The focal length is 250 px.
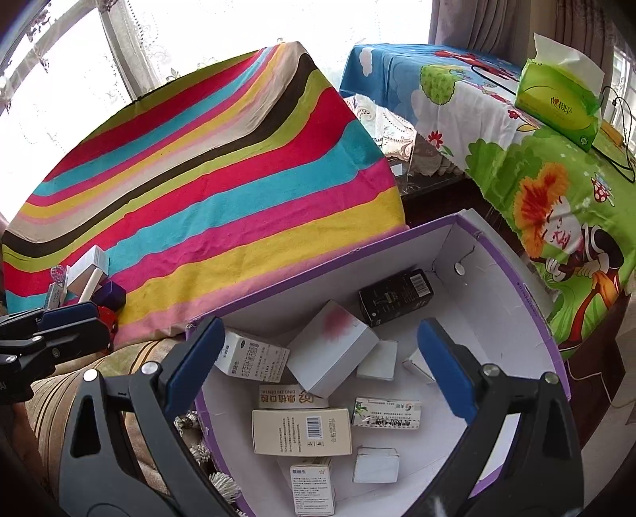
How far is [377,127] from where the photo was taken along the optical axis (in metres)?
0.808

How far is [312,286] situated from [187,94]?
617mm

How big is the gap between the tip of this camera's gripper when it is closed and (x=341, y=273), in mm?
105

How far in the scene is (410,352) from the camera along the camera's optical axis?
262 millimetres

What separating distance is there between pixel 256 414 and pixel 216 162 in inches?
14.58

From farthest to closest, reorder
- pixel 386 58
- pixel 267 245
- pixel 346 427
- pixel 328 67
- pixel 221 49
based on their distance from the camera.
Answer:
pixel 328 67, pixel 221 49, pixel 386 58, pixel 267 245, pixel 346 427

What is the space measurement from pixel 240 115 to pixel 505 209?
1.654 ft

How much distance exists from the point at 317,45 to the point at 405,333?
70.4cm

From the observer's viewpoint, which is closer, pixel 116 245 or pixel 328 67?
pixel 116 245

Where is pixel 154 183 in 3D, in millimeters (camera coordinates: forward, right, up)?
(375, -319, 122)

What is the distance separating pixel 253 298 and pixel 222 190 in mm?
183

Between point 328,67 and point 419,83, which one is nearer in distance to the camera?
point 419,83

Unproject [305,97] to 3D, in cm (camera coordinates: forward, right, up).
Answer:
(32.6, -2.6, 23.0)

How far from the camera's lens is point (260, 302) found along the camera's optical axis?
8.56 inches

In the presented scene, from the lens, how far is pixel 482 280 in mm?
232

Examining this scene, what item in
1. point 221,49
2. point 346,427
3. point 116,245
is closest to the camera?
point 346,427

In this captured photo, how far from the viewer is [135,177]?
1.342 feet

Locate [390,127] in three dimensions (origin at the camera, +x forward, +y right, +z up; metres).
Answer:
(0.879, 0.276, 0.485)

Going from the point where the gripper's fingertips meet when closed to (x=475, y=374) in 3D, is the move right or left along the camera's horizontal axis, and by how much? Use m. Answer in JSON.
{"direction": "right", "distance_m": 0.051}

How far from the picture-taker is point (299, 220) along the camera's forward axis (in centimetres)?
26.5

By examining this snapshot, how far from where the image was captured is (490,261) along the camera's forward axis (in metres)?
0.212

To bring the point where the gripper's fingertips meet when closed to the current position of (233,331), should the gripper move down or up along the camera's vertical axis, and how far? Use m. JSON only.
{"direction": "down", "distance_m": 0.044}

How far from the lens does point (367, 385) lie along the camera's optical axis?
0.243 m

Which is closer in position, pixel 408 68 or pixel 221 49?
pixel 408 68

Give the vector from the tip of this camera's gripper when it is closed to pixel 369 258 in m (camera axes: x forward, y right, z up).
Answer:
(0.102, 0.044, 0.025)

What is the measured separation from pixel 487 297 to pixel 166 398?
29.4 centimetres

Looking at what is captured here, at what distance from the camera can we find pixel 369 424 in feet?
0.663
